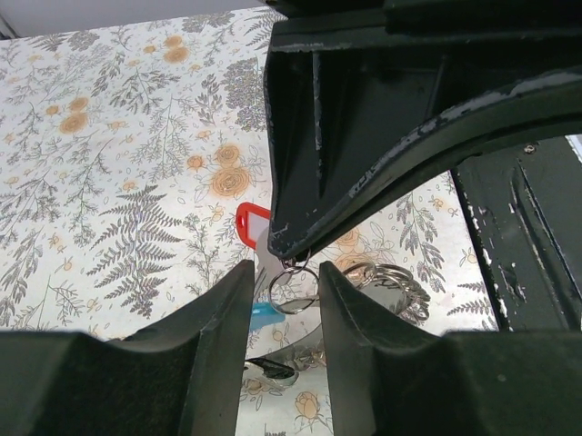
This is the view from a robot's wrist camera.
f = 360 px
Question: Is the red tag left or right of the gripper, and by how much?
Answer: left by 15 mm

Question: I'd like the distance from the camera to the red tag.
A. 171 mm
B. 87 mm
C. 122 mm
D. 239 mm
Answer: A. 171 mm

